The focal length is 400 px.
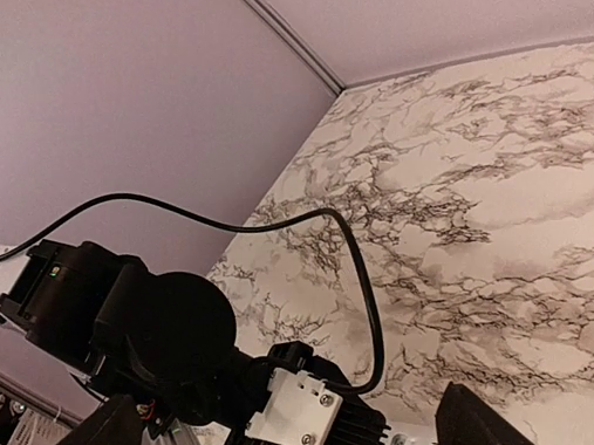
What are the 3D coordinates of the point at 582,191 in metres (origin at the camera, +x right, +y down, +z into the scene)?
(0.267, -0.027, 0.312)

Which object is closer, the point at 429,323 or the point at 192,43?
the point at 429,323

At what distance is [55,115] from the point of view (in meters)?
0.678

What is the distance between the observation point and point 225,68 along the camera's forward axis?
0.848 m

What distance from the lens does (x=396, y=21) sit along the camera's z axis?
2.183 ft

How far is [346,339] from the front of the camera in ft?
1.404

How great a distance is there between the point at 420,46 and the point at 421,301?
0.511 meters

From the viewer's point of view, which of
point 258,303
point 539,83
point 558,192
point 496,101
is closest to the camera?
point 558,192

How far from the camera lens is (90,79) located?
0.706m

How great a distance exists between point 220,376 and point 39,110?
693 millimetres

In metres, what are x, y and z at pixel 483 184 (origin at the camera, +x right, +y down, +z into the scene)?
(0.209, -0.041, 0.419)

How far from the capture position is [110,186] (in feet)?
2.464

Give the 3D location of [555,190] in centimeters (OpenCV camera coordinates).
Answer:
(25.3, -3.0, 33.8)

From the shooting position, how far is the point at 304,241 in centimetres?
61.9

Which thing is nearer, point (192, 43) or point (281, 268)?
point (281, 268)

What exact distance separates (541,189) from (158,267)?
28.07 inches

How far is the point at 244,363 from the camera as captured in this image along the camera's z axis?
0.262 meters

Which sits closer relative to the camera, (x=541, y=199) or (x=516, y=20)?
(x=541, y=199)

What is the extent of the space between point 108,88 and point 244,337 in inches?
21.96

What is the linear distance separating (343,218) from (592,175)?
0.327 m

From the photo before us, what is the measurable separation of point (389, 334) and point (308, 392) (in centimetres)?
18.9

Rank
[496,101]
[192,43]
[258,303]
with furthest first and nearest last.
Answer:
[192,43] > [258,303] > [496,101]

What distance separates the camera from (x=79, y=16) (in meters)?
0.673
